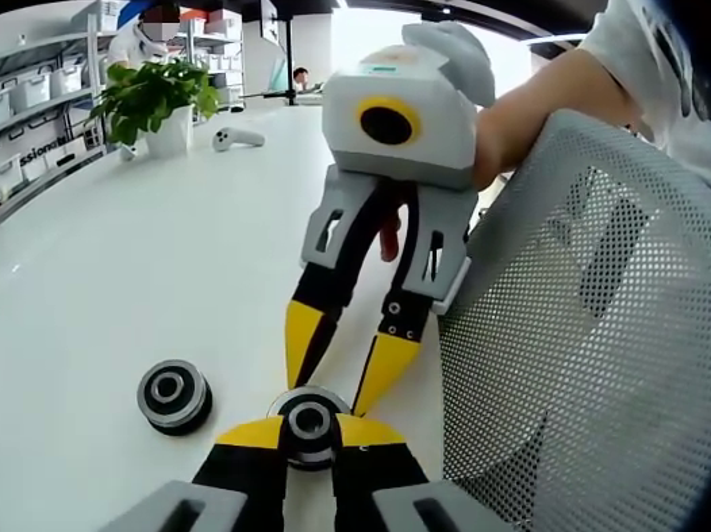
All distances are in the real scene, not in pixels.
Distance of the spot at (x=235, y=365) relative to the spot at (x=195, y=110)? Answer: 79.8 cm.
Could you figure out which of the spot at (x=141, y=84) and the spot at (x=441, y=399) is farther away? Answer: The spot at (x=141, y=84).
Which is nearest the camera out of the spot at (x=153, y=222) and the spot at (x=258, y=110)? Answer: The spot at (x=153, y=222).
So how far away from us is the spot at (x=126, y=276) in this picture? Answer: 21.4 cm.
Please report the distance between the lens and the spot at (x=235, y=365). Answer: 15.8 cm.
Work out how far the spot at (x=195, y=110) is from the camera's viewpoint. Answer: 63.7 cm.
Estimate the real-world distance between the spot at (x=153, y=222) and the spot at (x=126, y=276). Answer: 11.8 cm.
